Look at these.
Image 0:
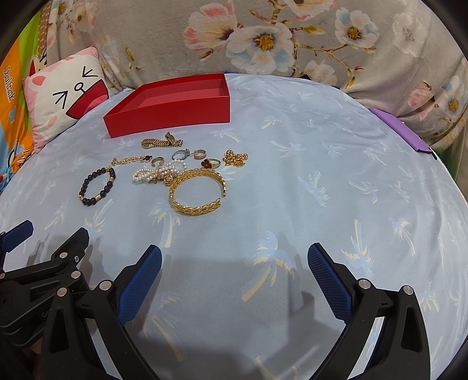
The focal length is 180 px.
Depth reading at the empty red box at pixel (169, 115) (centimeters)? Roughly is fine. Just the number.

27

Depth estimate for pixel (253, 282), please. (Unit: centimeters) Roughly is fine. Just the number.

12

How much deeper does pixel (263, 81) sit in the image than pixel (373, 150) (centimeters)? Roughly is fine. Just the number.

18

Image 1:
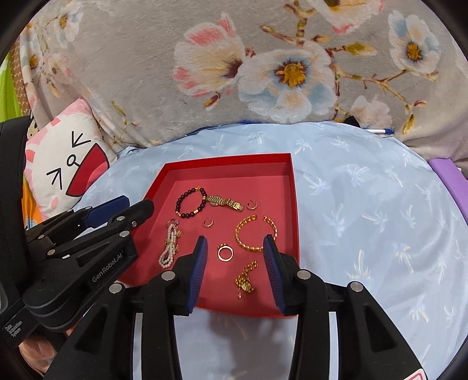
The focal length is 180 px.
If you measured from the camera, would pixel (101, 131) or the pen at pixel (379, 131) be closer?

pen at pixel (379, 131)

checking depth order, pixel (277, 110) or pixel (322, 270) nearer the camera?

pixel (322, 270)

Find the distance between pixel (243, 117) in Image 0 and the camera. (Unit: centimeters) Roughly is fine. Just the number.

31

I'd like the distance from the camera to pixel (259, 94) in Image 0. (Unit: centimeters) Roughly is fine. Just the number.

39

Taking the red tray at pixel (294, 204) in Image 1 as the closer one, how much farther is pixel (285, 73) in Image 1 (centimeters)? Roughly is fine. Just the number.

8

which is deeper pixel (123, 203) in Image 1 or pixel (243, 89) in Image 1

pixel (243, 89) in Image 1

